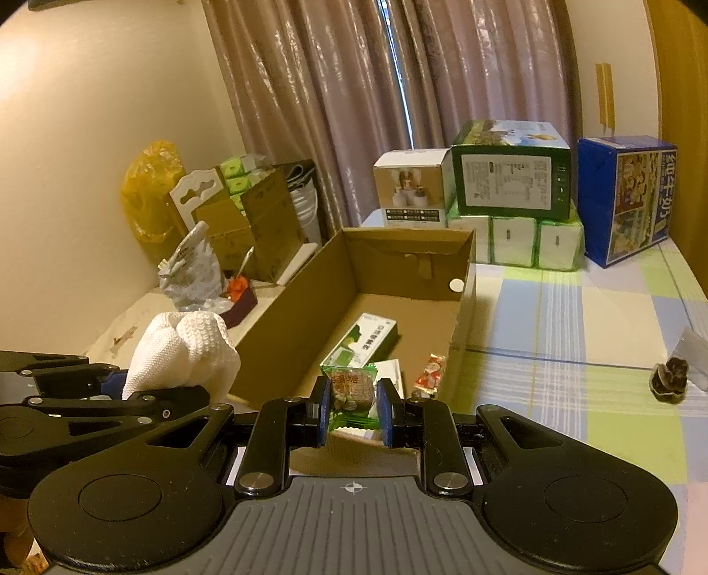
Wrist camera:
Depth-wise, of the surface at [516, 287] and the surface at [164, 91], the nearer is the surface at [516, 287].
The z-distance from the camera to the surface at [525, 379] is 378 mm.
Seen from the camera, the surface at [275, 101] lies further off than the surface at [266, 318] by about 1200 mm.
